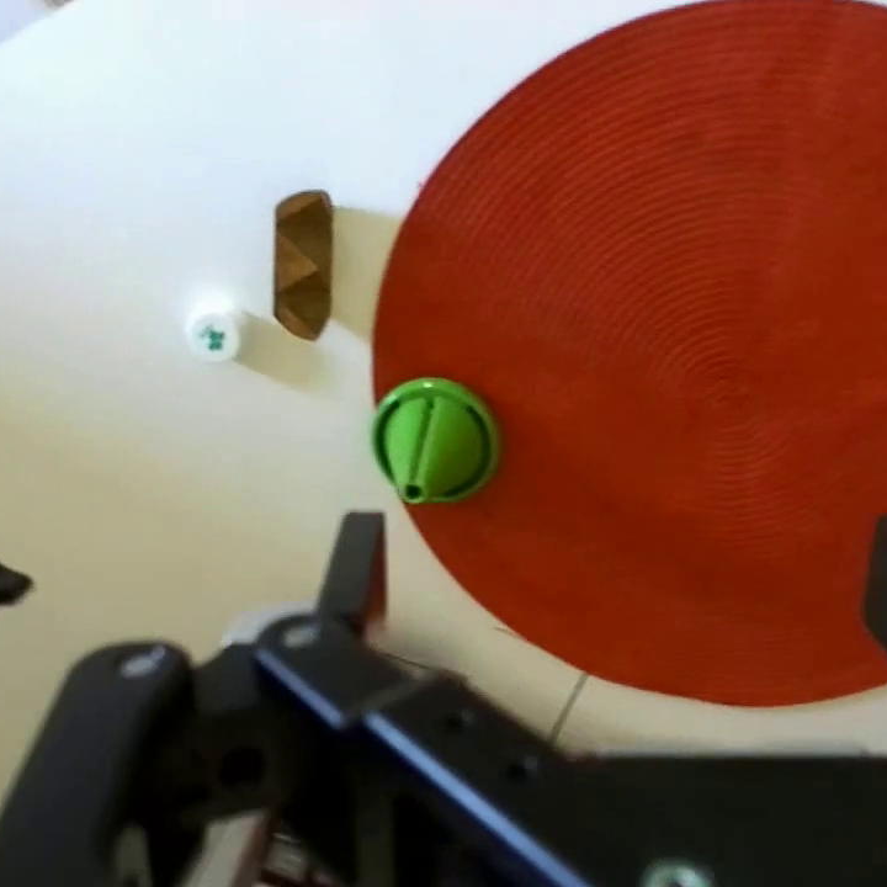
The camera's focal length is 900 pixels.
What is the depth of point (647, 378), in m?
0.464
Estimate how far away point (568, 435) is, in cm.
48.2
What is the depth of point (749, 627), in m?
0.508
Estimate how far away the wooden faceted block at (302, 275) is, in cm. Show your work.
Real size ~ 7.2 cm
Edges: (302, 338), (304, 191)
Apparent size = sqrt((304 - 302)**2 + (338 - 191)**2) = 147 px
Depth = focal length * real size / apparent size = 900 * 7.2 / 147 = 44.1 cm
